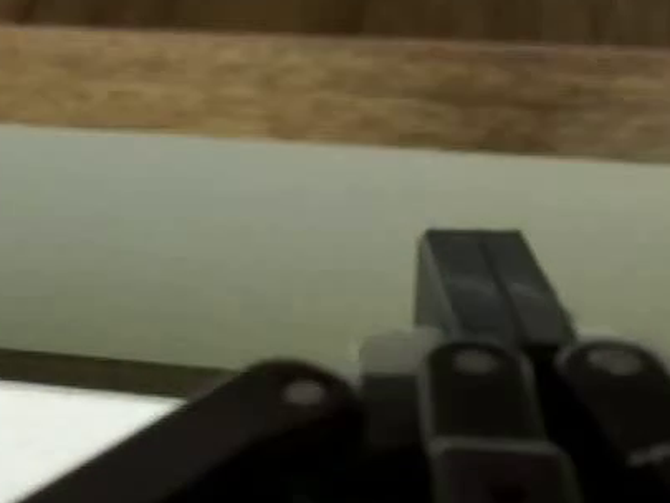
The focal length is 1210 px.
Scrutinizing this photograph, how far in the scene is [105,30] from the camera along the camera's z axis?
0.472 ft

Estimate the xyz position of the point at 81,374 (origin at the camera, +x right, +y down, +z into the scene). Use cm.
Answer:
(-5.0, 2.4, 23.8)

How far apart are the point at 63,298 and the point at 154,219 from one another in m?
0.061

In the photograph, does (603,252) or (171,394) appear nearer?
(171,394)

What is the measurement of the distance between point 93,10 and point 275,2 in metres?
0.022

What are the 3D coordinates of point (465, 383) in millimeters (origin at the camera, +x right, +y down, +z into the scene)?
(13, 13, 126)

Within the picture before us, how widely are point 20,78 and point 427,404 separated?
68 millimetres

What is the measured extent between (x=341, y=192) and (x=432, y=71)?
0.187 m

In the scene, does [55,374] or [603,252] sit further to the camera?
[603,252]

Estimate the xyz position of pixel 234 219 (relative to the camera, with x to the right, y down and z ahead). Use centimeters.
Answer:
(-2.9, -0.9, 34.6)

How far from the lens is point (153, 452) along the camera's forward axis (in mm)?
110

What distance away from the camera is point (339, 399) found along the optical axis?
4.75 inches

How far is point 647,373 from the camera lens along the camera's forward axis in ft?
0.427

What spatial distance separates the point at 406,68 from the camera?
0.142 meters

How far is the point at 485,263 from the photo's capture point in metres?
0.157

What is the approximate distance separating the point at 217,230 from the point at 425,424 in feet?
0.780

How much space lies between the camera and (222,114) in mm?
151

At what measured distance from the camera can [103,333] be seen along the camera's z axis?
0.407 meters

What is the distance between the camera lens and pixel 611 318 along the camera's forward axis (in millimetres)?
355

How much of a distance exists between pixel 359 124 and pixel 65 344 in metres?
0.289
